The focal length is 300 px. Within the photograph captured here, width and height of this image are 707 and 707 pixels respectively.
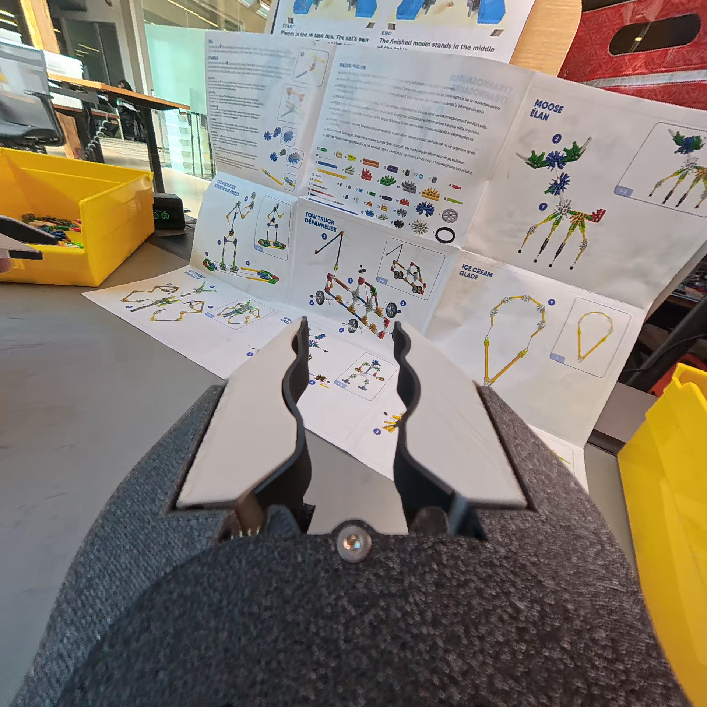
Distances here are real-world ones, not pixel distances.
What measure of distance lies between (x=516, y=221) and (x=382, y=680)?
342mm

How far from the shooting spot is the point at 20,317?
0.996 ft

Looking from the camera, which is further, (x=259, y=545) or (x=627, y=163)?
(x=627, y=163)

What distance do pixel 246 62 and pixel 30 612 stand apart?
1.597 feet

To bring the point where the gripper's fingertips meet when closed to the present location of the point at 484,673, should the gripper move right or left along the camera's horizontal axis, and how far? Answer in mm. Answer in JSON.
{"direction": "right", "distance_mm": 17}

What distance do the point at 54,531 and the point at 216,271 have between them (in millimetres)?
358

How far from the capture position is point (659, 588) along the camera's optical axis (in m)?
0.178

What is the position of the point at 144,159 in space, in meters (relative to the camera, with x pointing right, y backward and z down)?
(-2.964, -4.215, -2.760)

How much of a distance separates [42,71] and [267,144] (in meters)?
3.878

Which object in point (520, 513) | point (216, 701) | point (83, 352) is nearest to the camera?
point (216, 701)

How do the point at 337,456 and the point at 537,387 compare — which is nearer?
the point at 337,456

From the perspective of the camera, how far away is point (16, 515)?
0.544ft

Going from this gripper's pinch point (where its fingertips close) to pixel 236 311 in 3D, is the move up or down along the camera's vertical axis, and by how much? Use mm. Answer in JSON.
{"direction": "up", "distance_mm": 41}

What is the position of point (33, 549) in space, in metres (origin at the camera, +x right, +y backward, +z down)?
(-0.167, -0.155, 0.102)

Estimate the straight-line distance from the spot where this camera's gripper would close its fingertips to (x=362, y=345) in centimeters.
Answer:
21.8

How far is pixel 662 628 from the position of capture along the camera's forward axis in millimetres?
167

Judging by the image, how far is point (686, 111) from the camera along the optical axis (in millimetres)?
228

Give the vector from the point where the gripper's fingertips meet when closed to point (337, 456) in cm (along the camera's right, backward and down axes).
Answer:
(-1.3, -8.3, 9.6)

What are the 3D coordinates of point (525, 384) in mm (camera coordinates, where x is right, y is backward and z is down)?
(178, -307, 33)

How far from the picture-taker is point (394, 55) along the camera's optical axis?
0.271m

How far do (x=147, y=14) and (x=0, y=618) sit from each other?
272.21 inches

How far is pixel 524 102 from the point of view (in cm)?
25.2

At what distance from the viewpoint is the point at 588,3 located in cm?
245.0

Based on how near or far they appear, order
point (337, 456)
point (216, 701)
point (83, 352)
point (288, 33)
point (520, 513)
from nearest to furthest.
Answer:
point (216, 701) → point (520, 513) → point (337, 456) → point (83, 352) → point (288, 33)

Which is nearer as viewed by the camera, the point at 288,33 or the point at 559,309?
the point at 559,309

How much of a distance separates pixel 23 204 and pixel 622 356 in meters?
0.881

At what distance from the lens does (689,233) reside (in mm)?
253
